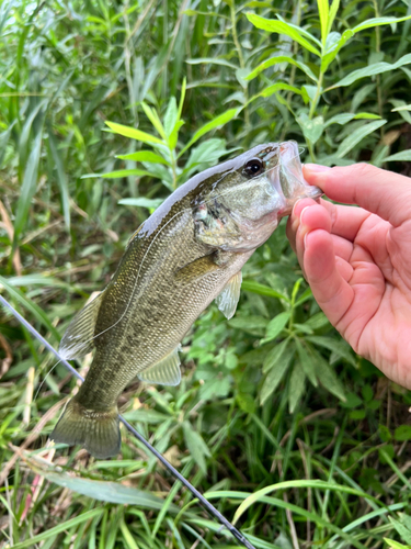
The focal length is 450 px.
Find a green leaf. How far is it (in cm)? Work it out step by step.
Pixel: (99, 488)
Edges: (24, 460), (178, 511)
Span in pixels = sqrt((178 - 24)^2 + (511 - 460)^2) = 162 px
Real span ≈ 12.5 cm
Depth = focal length * real span / span in pixels = 450 * 12.5 / 162 = 34.7 cm
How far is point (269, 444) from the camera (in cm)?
38.4
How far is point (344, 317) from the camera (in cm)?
29.9
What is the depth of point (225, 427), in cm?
39.0
